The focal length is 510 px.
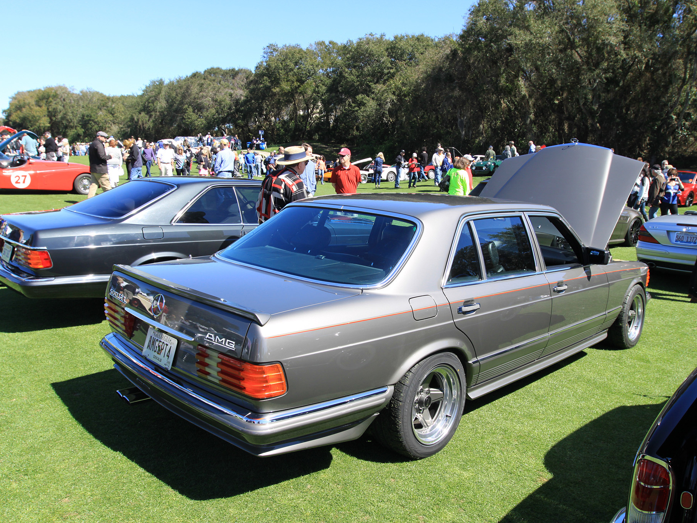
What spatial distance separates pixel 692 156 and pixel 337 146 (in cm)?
3952

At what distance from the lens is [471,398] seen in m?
3.46

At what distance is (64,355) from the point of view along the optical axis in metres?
4.62

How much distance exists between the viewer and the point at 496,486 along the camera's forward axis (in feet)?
9.59

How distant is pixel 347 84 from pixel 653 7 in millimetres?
36777

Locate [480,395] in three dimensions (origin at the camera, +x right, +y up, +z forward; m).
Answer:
(0.91, -0.92, 3.49)

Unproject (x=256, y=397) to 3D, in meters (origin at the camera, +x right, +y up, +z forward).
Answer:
(-0.44, -0.65, 2.44)

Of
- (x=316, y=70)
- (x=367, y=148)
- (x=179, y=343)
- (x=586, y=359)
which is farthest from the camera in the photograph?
(x=316, y=70)

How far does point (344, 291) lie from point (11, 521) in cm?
199

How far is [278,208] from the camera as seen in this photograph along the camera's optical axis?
5.75 meters

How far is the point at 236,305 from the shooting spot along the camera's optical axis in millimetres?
2571

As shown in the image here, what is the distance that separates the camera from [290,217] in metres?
3.89

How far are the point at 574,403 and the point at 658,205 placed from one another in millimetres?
11208

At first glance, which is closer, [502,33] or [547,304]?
[547,304]

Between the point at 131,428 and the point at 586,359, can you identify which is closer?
the point at 131,428

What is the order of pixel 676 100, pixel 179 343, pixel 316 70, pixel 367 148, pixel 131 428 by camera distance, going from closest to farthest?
pixel 179 343 < pixel 131 428 < pixel 676 100 < pixel 367 148 < pixel 316 70

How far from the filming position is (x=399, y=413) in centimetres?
292

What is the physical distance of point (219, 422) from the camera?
8.25ft

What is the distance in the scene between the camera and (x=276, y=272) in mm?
3242

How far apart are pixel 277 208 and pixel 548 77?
3340 cm

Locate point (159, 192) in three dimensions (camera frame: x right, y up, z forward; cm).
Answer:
(-210, 77, 572)

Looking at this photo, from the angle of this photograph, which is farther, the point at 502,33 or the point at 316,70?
the point at 316,70

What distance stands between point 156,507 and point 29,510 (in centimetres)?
62
